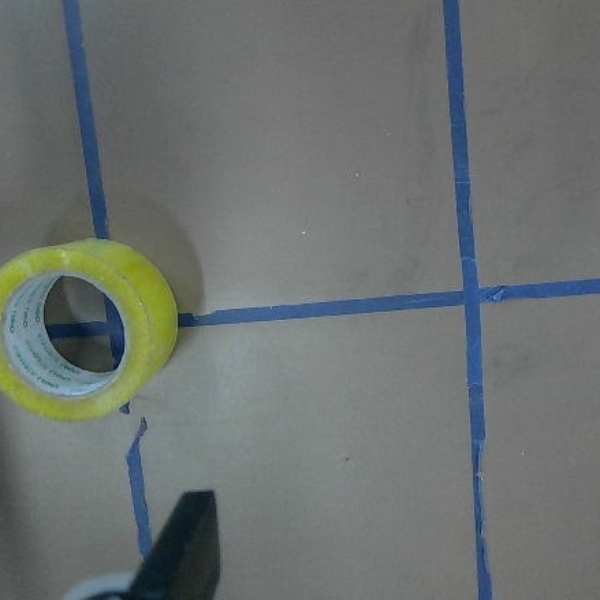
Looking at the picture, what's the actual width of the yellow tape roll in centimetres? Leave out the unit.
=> 12
